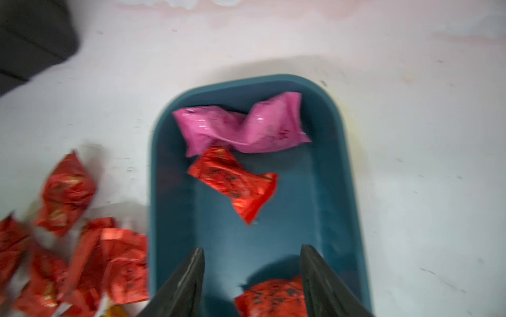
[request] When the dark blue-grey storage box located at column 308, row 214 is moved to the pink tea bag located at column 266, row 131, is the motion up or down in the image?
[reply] Up.
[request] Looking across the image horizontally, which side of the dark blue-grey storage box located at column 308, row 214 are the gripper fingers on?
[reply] Left.
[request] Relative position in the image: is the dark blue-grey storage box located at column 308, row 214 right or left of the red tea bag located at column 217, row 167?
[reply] Right.
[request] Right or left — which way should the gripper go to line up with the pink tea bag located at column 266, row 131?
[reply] Right.
